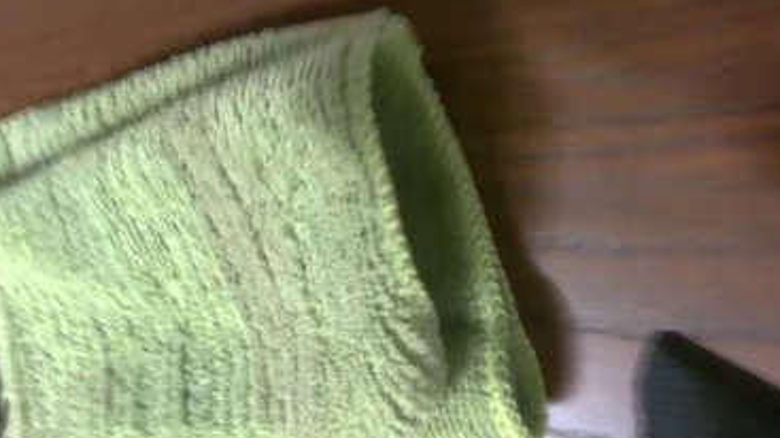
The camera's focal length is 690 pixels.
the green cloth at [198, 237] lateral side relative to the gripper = left
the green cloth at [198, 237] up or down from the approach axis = down
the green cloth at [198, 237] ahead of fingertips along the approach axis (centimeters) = 7.5
